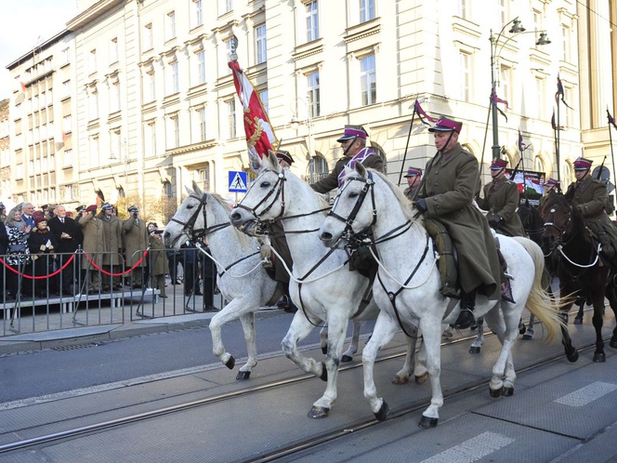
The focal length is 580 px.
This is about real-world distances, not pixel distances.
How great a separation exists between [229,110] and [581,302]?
2707cm

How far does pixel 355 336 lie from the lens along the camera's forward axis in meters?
8.04

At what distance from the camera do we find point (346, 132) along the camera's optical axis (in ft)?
23.0

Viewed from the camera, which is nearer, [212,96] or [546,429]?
[546,429]

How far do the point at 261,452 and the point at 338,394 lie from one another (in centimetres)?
172

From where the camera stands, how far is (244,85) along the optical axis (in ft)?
36.8

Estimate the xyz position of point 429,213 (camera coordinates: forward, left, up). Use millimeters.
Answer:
(5386, -1126, 168)

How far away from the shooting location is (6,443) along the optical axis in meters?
4.91

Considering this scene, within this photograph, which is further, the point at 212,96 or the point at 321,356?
the point at 212,96

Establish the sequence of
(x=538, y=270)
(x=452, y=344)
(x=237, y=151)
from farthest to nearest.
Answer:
(x=237, y=151)
(x=452, y=344)
(x=538, y=270)

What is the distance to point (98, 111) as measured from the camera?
1785 inches

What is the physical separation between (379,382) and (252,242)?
7.61 ft

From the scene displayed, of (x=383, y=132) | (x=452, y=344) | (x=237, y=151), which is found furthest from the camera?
(x=237, y=151)

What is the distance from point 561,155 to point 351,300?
99.2 ft

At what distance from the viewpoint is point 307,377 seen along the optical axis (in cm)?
692

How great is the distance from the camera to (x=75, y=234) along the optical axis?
46.4ft

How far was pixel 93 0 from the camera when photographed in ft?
152

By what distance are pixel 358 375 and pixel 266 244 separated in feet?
6.34

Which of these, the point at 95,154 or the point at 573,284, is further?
the point at 95,154

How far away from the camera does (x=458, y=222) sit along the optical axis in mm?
5606

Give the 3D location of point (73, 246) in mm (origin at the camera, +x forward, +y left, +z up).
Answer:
(13886, 5533, -363)

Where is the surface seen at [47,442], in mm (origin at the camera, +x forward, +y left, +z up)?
(4897, 2166, -1750)

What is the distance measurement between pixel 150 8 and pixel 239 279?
37300 millimetres
